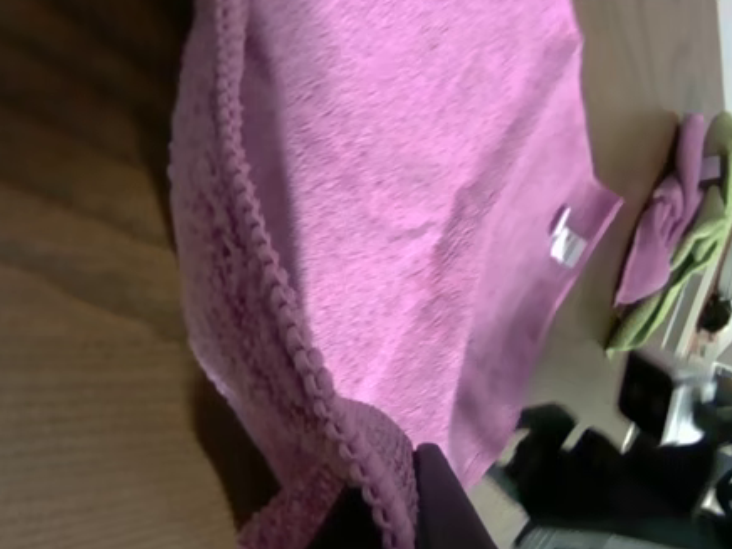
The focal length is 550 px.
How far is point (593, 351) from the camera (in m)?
0.551
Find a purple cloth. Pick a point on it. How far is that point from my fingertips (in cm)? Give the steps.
Where the fingertips would meet: pixel (393, 471), depth ~ 9.5 cm
Purple cloth: pixel (672, 207), depth ~ 50.7 cm
Ahead = object depth - fingertip depth = 50.7 - 9.5 = 41.2 cm
Right of the fingertips ~ 25.6 cm
Down from the fingertips ~ -10.0 cm
Total distance = sqrt(ahead**2 + right**2 + down**2) = sqrt(41.2**2 + 25.6**2 + (-10.0)**2) = 49.5 cm
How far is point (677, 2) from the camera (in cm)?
40.7
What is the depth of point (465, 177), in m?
0.226
